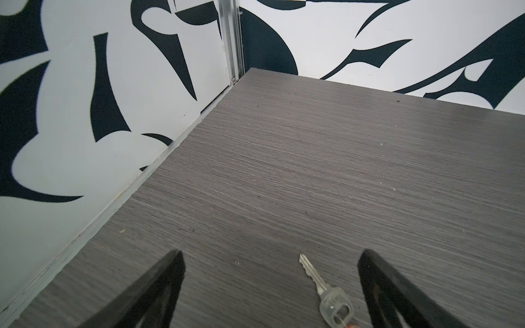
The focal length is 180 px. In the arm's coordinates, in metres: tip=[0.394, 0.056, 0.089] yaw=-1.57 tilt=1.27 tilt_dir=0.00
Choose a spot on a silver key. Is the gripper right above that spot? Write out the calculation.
Silver key: pixel (321, 289)
Spot straight below the gripper: (266, 298)
Offset right in the picture ≈ 0.046 m
Offset up in the picture ≈ 0.005 m
Picture right, in the arm's axes = (cos(yaw), sin(yaw)) = (cos(-1.57), sin(-1.57)) = (0.001, -1.000)
Picture up, in the arm's axes = (-sin(yaw), cos(yaw)) = (1.000, 0.001)
Move = offset right × picture right + offset up × picture up = 0.046 × (0.001, -1.000) + 0.005 × (1.000, 0.001) = (0.005, -0.046) m
Target = tip + move = (0.394, 0.056) + (0.005, -0.046) = (0.399, 0.010) m
Length of the move = √(0.005² + (-0.046)²) = 0.046 m
Lined up (within 0.02 m)? 0.046 ≥ 0.02, so no
